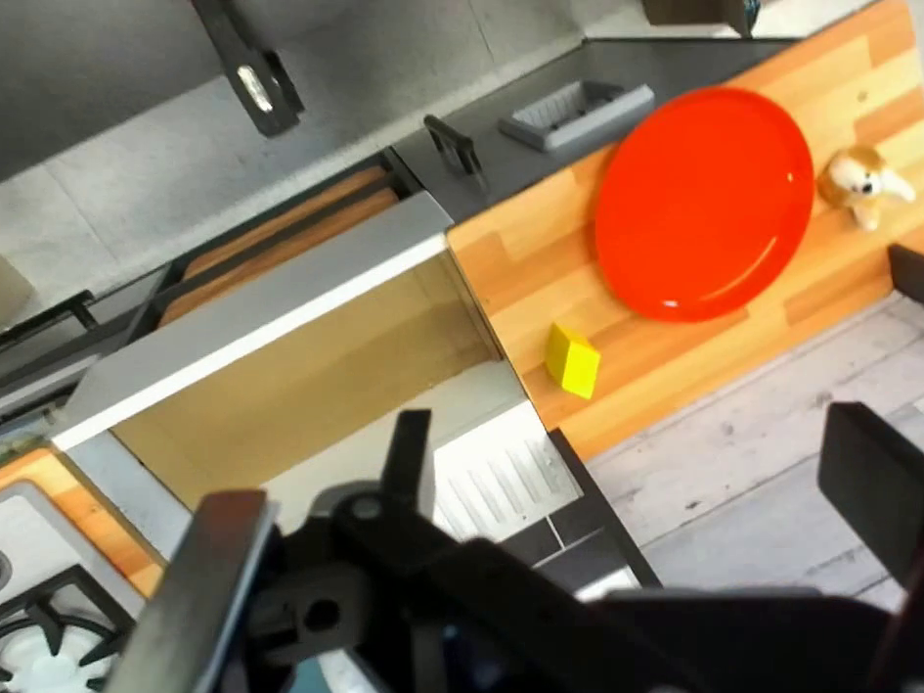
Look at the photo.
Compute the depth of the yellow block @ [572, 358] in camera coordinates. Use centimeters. 56.6
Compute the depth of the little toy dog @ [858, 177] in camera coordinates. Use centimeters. 56.8
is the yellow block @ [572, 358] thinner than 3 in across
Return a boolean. True
